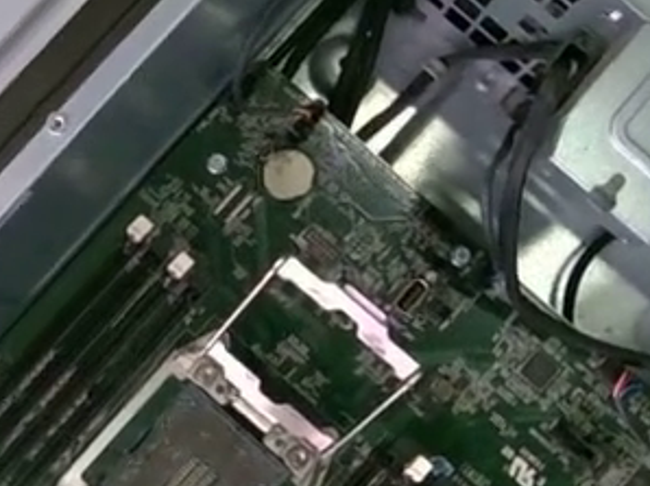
Q1. From where the camera stands, is the cpu cover located at [371, 336] or pixel [470, 227] closer?
a: the cpu cover located at [371, 336]
b: pixel [470, 227]
A1. a: the cpu cover located at [371, 336]

Q2. Give the depth of pixel [537, 245] relative to the camera.
a: 0.809 meters
b: 0.369 meters
A2. b: 0.369 meters

Q3. does pixel [435, 406] sit further than 0.66 meters away from the lens
a: No
b: Yes
A3. a: No

Q4. Between the cpu cover located at [371, 336] and pixel [587, 408], what's the distance?
a: 0.514 meters
b: 0.107 meters
c: 0.235 meters
A4. b: 0.107 meters

Q5. depth from camera for pixel [273, 18]
a: 0.332 meters
b: 0.721 meters
c: 0.153 meters
d: 1.562 meters
A5. a: 0.332 meters

Q6. What depth would a depth sensor at the camera report for pixel [387, 168]?
a: 0.582 meters
b: 0.972 meters
c: 1.624 meters
d: 0.348 meters
A6. d: 0.348 meters

Q7. Give the 3D distance separating pixel [387, 168] and pixel [470, 227].
a: 0.031 meters
b: 0.044 meters
c: 0.063 meters
d: 0.090 meters
A7. b: 0.044 meters

Q8. distance from camera to pixel [537, 275]?
a: 0.627 meters
b: 0.367 meters
c: 1.072 meters
d: 1.832 meters
A8. b: 0.367 meters

